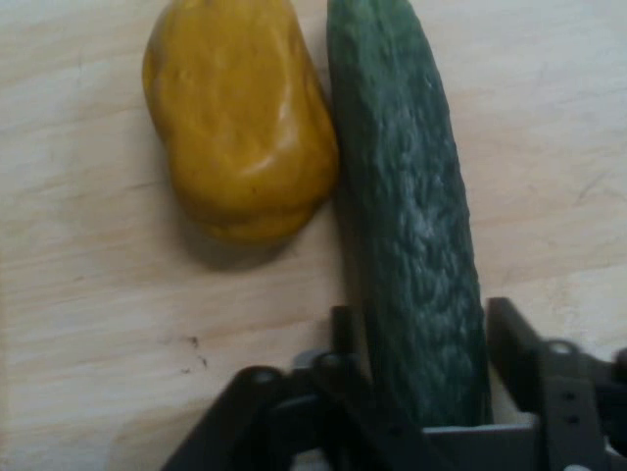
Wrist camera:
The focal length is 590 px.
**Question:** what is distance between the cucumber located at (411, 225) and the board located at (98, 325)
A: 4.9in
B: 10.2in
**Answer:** A

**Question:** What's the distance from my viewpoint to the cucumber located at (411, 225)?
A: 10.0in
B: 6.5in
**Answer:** B

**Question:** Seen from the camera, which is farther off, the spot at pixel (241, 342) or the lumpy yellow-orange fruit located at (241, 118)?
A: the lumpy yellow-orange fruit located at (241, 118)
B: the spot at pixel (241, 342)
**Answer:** B

